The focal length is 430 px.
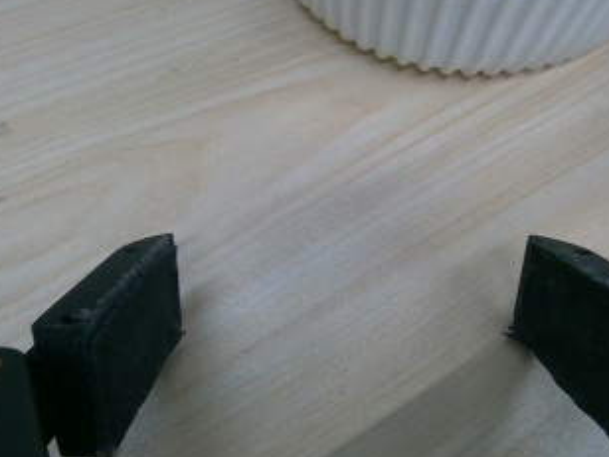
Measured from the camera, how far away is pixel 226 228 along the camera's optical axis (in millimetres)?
120

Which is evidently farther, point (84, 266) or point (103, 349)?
point (84, 266)

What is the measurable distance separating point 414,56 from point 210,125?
0.07m

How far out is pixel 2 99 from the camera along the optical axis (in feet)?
0.48

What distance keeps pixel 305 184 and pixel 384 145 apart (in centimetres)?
2.8

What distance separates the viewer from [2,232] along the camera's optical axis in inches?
4.79

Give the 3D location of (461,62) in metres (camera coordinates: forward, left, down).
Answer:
(0.133, -0.049, -0.052)

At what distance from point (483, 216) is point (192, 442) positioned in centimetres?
9.3

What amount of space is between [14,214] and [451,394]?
5.02 inches

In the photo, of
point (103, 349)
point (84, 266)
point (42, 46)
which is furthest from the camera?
point (42, 46)

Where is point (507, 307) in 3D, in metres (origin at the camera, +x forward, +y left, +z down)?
(0.106, -0.051, 0.020)

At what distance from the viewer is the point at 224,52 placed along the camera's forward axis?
0.507 ft

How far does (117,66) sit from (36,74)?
0.03 m

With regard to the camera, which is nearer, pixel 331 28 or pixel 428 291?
pixel 428 291

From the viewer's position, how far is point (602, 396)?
0.231ft

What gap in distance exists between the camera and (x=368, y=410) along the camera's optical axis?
96 millimetres

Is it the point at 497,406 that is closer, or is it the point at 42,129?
the point at 497,406

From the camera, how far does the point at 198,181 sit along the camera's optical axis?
0.13m

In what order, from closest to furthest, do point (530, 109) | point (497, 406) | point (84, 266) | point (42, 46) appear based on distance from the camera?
point (497, 406)
point (84, 266)
point (530, 109)
point (42, 46)

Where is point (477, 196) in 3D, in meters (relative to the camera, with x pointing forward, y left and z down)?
(0.122, -0.050, -0.009)

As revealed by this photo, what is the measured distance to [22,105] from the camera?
5.70 inches

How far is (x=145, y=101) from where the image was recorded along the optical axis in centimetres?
14.4

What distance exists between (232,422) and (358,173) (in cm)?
7.5
